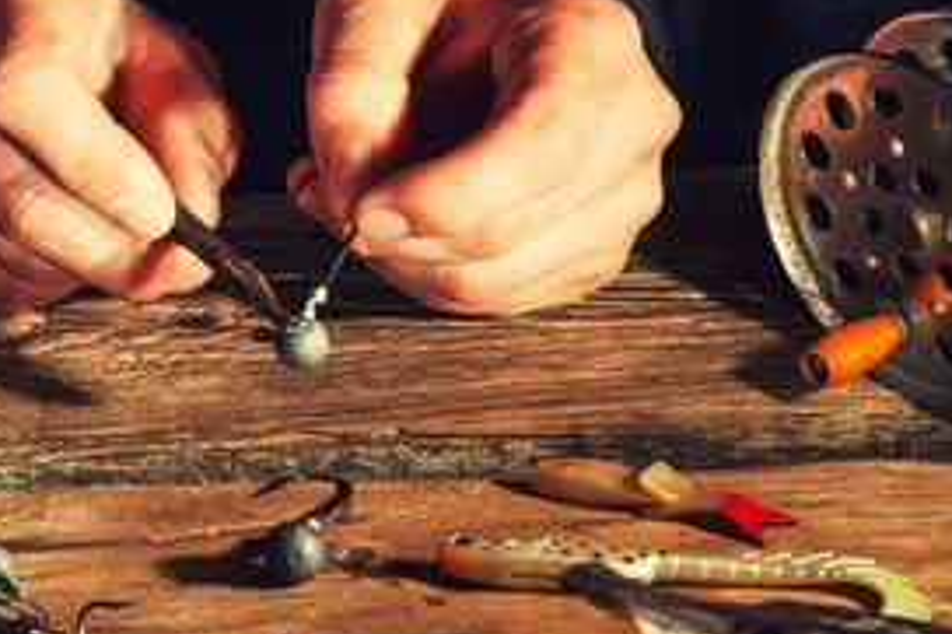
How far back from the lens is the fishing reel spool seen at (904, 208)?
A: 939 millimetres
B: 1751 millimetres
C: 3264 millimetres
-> A
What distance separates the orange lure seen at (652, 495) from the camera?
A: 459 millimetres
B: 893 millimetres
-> B
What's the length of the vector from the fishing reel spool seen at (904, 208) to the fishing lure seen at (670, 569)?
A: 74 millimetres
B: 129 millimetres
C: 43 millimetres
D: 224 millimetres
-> B
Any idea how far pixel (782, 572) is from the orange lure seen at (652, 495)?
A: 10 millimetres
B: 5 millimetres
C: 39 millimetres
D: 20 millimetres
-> C
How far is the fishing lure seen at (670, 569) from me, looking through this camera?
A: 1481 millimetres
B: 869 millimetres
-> B
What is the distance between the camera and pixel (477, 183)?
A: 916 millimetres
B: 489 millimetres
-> A
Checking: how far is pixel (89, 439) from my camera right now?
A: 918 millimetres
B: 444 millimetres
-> A
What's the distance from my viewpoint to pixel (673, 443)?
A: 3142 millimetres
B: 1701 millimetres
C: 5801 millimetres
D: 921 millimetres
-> D
